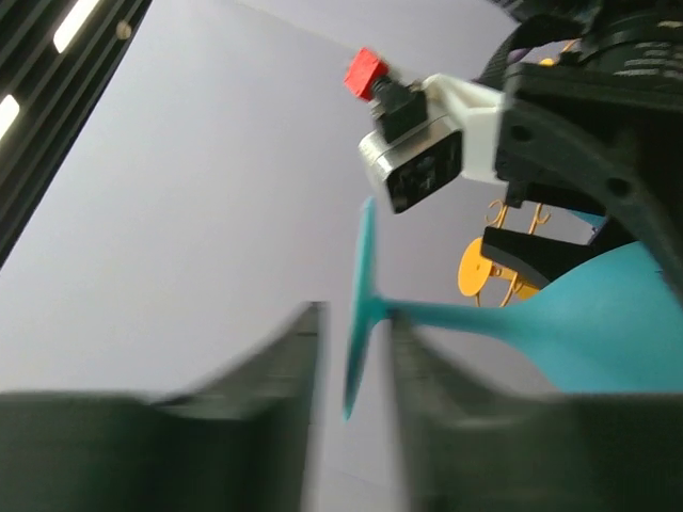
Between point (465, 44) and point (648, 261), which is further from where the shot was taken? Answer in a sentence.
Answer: Checking point (648, 261) against point (465, 44), the farther from the camera turns out to be point (465, 44).
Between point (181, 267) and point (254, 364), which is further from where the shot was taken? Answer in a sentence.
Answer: Checking point (254, 364) against point (181, 267), the farther from the camera turns out to be point (181, 267).
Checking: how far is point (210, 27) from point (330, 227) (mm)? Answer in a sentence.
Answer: As the crow flies, point (210, 27) to point (330, 227) is 473mm.
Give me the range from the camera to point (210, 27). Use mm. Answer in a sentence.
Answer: From where the picture was taken, point (210, 27) is about 913mm away.
